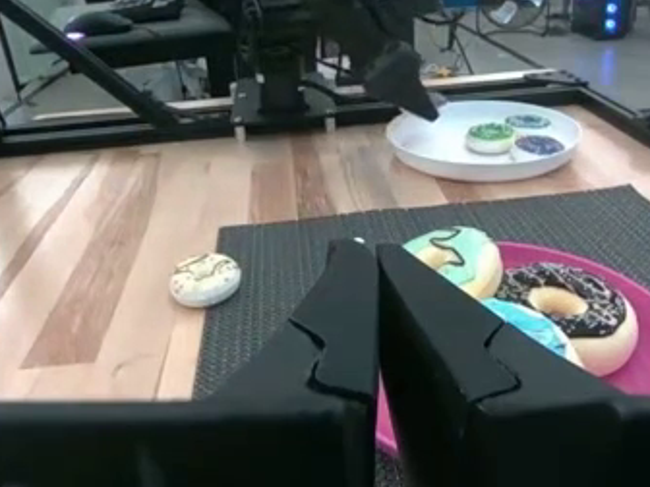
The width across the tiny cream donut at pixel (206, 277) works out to 47 millimetres.
